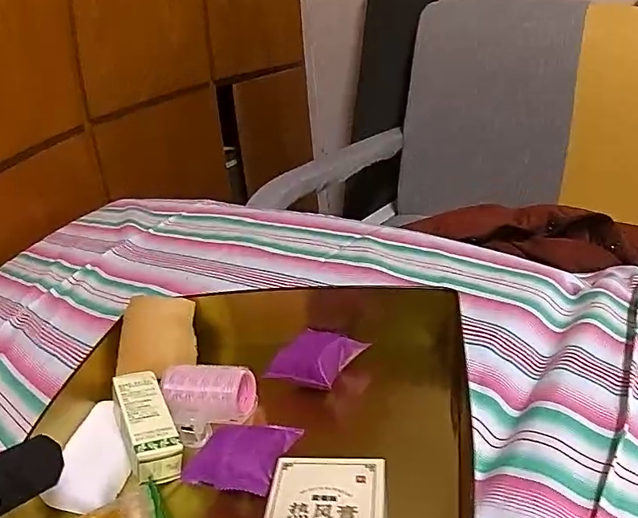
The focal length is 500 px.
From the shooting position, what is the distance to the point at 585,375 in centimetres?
31.2

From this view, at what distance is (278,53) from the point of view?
4.722 feet

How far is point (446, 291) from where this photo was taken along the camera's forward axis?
13.61 inches

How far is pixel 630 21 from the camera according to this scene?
2.495ft

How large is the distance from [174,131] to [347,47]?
59.7 cm

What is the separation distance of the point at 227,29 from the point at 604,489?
4.452 feet

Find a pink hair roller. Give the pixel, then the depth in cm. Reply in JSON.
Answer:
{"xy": [212, 390], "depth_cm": 31.6}

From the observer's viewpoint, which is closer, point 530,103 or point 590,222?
point 590,222

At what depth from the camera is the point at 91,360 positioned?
348 mm

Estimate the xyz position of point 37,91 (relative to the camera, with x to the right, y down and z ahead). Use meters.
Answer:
(-0.584, -0.386, 0.870)

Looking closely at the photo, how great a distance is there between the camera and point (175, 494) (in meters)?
0.276

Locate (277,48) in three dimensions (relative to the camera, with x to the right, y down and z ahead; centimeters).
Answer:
(-14.6, -65.7, 142.7)

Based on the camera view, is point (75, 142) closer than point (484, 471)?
No

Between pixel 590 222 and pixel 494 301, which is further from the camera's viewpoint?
pixel 590 222

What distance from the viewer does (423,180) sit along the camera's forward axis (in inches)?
43.77

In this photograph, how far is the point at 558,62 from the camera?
2.833ft

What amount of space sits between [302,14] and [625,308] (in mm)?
1421

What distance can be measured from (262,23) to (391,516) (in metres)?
1.420
